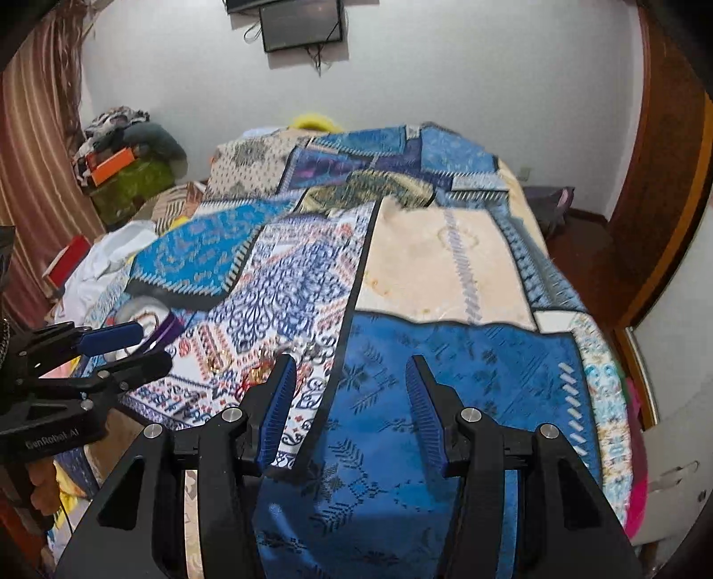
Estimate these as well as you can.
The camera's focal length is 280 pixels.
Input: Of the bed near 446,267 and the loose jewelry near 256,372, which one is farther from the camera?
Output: The bed
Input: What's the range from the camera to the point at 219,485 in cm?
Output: 4.8 cm
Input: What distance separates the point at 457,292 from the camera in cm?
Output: 23.6 cm
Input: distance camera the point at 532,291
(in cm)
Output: 23.9 cm
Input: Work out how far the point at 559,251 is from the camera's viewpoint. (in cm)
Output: 119.9 cm
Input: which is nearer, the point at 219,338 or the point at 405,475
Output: The point at 405,475
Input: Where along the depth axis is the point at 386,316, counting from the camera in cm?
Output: 21.5 cm
